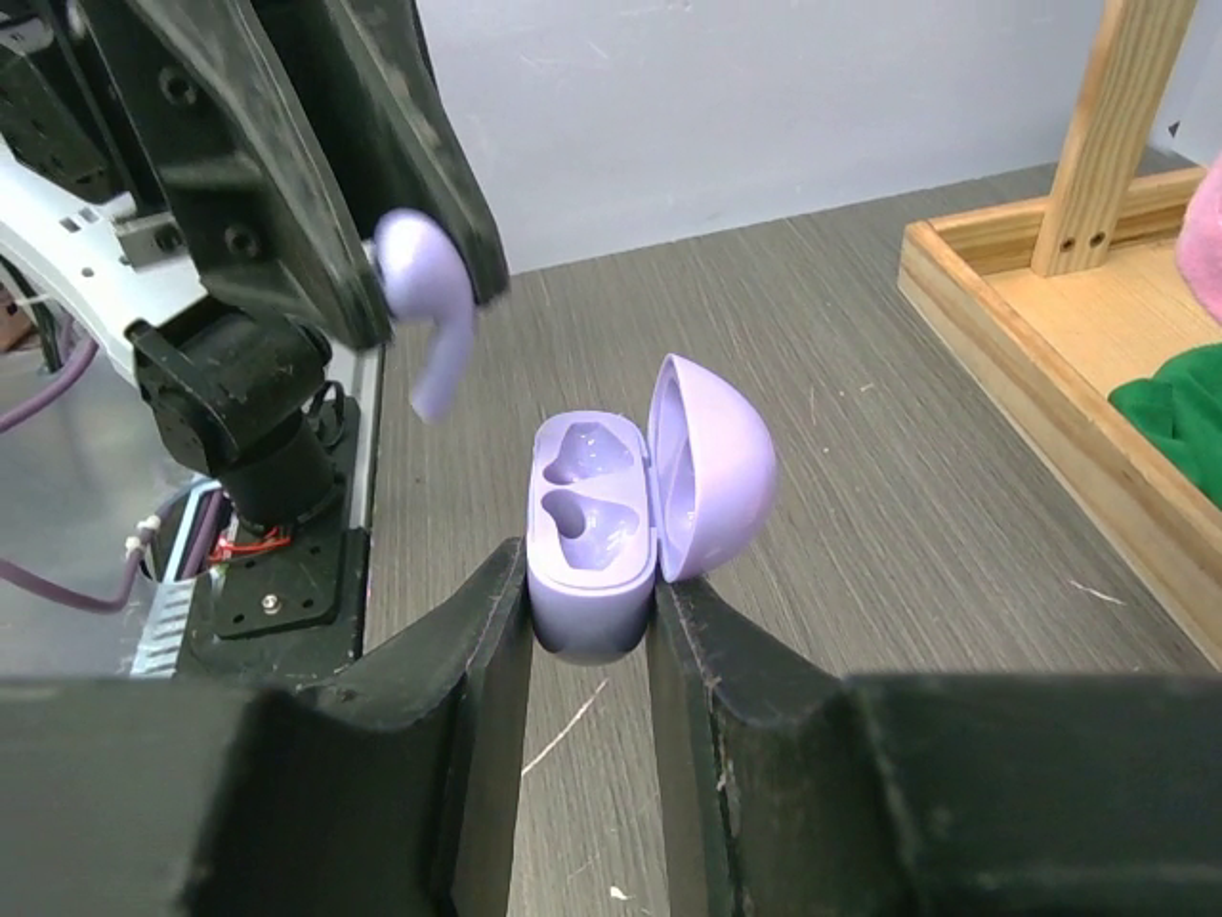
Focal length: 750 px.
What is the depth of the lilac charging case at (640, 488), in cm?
11.6
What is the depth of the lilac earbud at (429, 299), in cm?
11.6
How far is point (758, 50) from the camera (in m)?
0.627
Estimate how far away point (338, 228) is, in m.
0.108
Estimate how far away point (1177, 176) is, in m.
0.529
